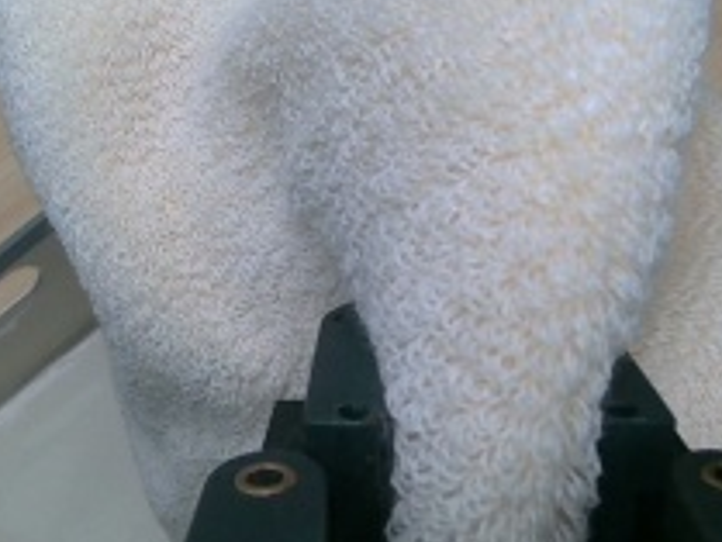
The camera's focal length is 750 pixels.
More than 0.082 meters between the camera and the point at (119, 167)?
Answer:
Yes.
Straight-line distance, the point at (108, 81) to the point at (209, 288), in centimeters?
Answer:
About 3.1 centimeters.
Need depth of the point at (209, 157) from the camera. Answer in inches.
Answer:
About 4.0 inches.
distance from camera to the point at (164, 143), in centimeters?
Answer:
About 10.5 centimeters.
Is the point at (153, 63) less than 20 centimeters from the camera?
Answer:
Yes.
